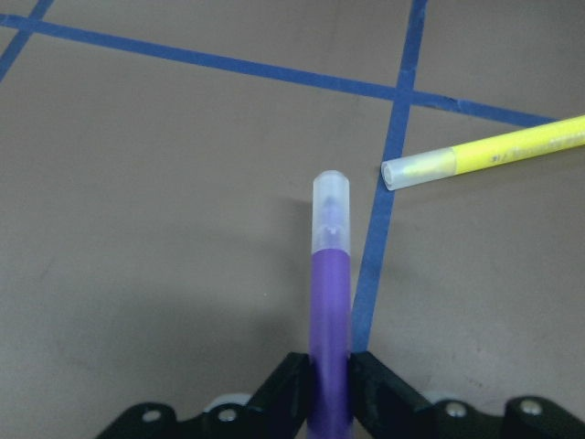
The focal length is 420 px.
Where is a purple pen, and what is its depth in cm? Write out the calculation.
Position in the image: (330, 302)
Edge pixels: (310, 304), (350, 304)
Apparent size = 350 - 310 = 40 px
Real size ≈ 1.5 cm
Distance = focal length * real size / apparent size = 420 * 1.5 / 40 = 15.8 cm
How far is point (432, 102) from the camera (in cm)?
24.6
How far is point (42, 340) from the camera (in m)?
0.19
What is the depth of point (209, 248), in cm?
21.2
